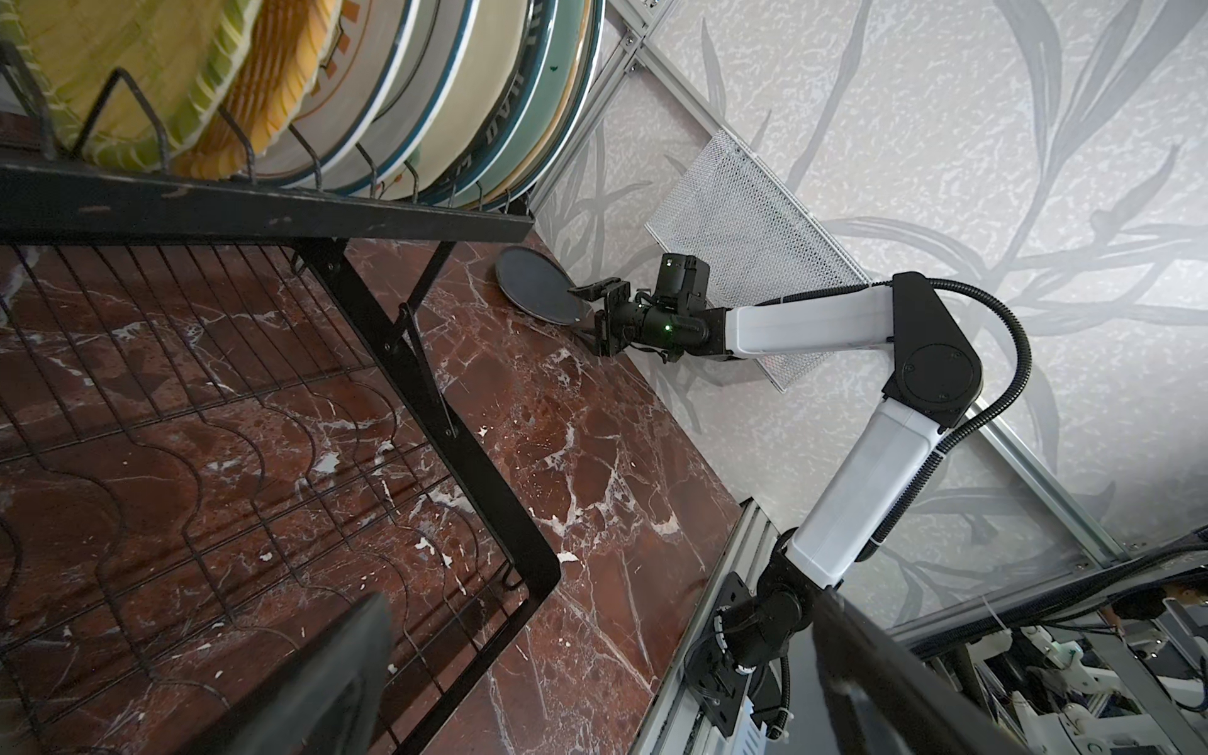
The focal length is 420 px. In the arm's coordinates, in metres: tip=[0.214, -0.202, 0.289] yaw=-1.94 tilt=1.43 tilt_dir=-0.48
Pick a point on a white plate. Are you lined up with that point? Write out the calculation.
White plate: at (400, 124)
Where the gripper would land if lowered straight down: below the image
Error right in the image ≈ -0.108 m
Error up in the image ≈ 0.153 m
Image right, in the arm's axes = (cos(yaw), sin(yaw)) = (cos(-1.94), sin(-1.94)) = (-0.361, -0.933)
Image up, in the arm's axes = (-sin(yaw), cos(yaw)) = (0.933, -0.361)
Move = error right * image right + error up * image up = -0.108 * (-0.361, -0.933) + 0.153 * (0.933, -0.361) = (0.182, 0.046) m
Goal = tip + move = (0.214, -0.202) + (0.182, 0.046) = (0.396, -0.156) m
Distance to move = sqrt(0.182^2 + 0.046^2) = 0.188 m
Lined up (within 0.02 m)? 0.188 >= 0.02, so no
